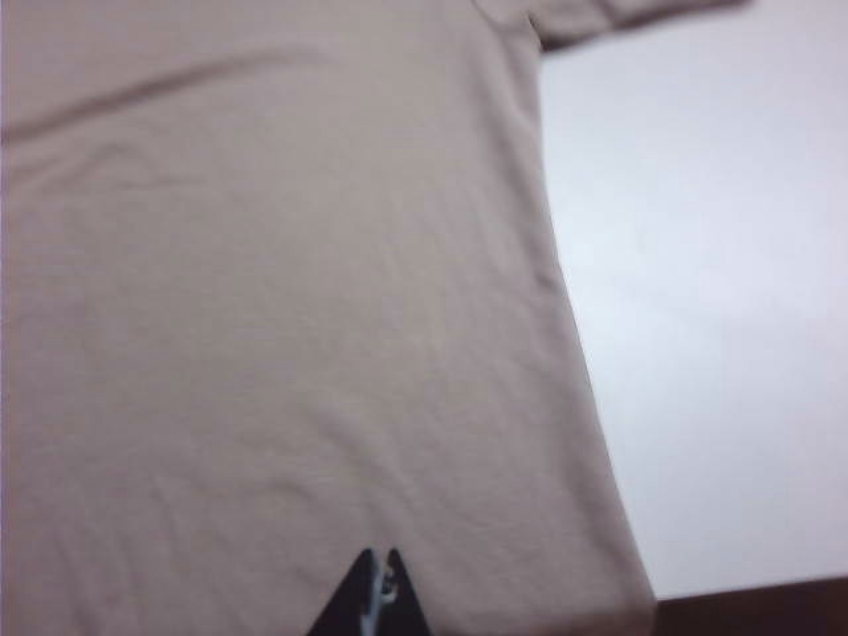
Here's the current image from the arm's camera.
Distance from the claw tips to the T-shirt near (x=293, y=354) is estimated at 211mm.
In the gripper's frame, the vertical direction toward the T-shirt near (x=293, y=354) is down.
